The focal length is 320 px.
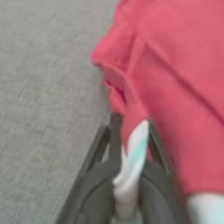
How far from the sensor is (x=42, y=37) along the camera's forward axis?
7.04 inches

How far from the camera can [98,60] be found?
0.141 m

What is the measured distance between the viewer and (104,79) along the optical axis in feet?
0.489

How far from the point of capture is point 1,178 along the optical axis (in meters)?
0.124

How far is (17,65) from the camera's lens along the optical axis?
165 mm

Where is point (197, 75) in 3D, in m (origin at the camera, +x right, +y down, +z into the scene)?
(0.028, -0.012, 0.100)

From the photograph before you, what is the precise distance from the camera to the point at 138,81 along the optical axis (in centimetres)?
11.5

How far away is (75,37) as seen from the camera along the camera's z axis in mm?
176

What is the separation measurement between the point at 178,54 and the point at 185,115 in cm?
2.3

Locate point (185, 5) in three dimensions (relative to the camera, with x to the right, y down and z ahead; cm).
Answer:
(2.8, -4.1, 12.0)

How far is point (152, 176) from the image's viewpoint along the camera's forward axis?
0.075 metres

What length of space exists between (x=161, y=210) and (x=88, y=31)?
0.132m

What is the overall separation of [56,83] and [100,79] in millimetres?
21

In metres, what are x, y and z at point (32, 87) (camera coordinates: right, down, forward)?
(-0.038, -0.012, 0.153)

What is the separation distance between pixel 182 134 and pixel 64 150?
0.171 feet

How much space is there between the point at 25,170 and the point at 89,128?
0.098 feet

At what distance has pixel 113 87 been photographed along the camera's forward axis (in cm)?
12.8

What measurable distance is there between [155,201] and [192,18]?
73mm
